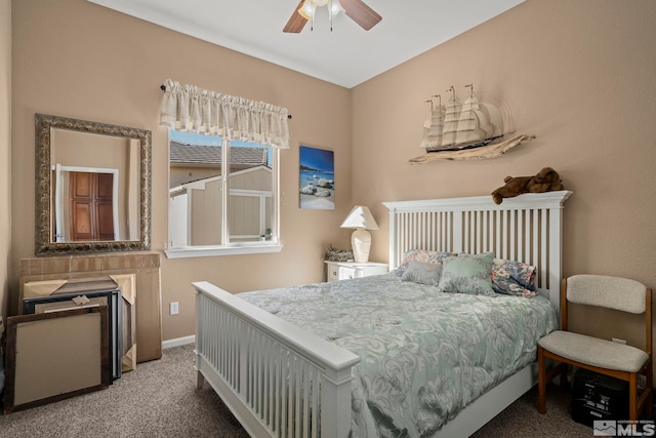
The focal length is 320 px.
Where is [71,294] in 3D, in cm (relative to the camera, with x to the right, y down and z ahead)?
(-186, 55, 232)

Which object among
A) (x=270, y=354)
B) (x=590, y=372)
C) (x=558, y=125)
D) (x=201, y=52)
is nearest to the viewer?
(x=270, y=354)

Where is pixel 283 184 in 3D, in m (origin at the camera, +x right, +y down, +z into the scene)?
(-0.53, -0.41, 3.79)

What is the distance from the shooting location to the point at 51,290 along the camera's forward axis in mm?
2324

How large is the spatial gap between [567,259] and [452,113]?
1577mm

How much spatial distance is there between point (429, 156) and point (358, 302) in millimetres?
1879

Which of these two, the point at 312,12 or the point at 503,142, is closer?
the point at 312,12

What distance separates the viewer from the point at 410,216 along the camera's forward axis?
354 centimetres

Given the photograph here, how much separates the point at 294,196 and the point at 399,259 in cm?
143

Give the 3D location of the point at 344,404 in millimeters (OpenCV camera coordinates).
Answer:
(57, 627, 1087)

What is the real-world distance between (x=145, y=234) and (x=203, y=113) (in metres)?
1.28

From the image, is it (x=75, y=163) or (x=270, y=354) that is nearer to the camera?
(x=270, y=354)

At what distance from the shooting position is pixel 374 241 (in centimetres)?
413

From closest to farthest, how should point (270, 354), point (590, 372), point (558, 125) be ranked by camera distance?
point (270, 354) < point (590, 372) < point (558, 125)

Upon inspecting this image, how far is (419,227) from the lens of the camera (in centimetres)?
343

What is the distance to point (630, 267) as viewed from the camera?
85.6 inches

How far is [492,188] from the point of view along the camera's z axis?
2.93 m

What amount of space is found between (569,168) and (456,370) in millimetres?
1877

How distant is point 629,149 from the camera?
2.18m

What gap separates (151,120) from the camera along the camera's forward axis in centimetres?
296

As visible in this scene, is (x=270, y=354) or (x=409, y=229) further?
(x=409, y=229)

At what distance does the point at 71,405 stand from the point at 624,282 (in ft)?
12.2

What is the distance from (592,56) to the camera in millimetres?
2332
